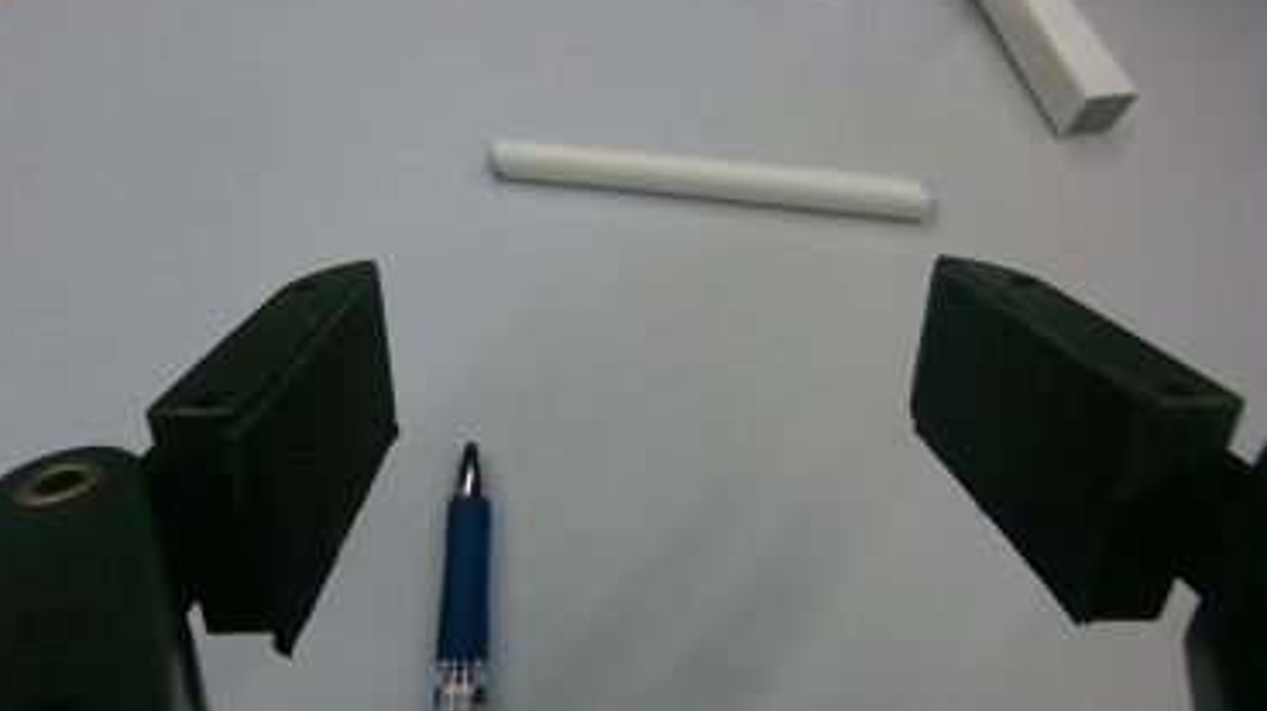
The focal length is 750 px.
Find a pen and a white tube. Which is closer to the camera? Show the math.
Pen: pixel (461, 698), depth: about 16.9 cm
White tube: pixel (832, 190), depth: about 24.2 cm
Depths: 16.9 < 24.2
Closer: pen
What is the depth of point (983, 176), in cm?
25.6
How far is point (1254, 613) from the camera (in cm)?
6.5
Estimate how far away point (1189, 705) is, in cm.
16.9
